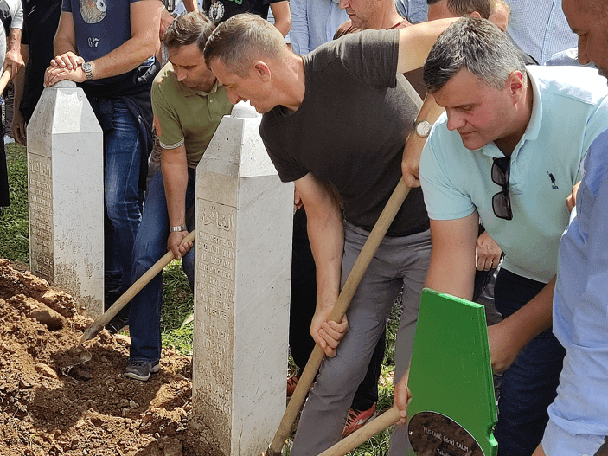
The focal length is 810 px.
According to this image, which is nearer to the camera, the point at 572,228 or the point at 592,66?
the point at 572,228

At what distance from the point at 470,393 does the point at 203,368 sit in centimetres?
187

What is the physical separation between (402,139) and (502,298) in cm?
73

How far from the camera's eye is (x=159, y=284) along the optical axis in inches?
181

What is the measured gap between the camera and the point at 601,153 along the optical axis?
1.83 m

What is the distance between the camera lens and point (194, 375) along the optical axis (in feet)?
12.9

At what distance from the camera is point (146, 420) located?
397cm

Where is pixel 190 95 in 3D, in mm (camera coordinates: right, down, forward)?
(-614, -717, 4360)

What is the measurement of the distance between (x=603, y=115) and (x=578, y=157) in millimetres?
143

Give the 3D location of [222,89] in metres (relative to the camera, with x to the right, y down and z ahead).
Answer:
(-0.45, -0.76, 4.45)

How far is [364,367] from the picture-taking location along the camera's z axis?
3.40 metres

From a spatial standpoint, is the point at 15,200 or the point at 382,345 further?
the point at 15,200

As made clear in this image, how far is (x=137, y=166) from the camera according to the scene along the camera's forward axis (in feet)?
16.8

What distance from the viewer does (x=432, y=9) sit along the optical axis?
4076mm

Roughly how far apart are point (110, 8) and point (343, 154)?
244 cm

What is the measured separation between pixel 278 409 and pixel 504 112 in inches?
80.8

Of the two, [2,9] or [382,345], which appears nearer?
[382,345]

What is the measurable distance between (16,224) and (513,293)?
576 cm

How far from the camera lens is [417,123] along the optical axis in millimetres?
3074

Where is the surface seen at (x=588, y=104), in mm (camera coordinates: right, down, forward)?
(865, -376, 2485)

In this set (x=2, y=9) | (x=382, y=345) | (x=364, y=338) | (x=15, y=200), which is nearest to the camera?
(x=364, y=338)

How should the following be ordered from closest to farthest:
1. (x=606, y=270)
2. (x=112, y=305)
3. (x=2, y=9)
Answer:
(x=606, y=270) → (x=112, y=305) → (x=2, y=9)

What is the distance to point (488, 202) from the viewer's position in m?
2.62
